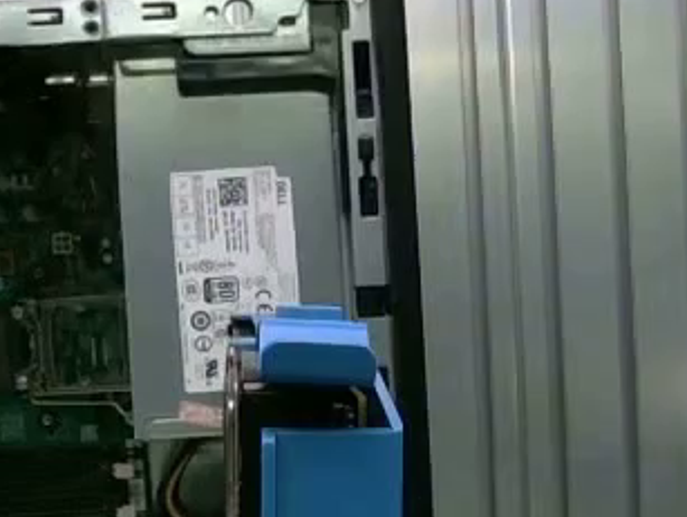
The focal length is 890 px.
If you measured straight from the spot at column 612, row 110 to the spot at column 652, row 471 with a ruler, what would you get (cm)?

I'd say 19.6 cm.

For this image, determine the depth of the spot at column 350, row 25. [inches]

The depth is 12.1 in.

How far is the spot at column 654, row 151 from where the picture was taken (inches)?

Maybe 19.7 in.

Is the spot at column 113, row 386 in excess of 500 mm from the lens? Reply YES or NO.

NO

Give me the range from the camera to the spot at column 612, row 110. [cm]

About 49.7 cm from the camera.

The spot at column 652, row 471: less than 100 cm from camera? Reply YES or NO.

YES

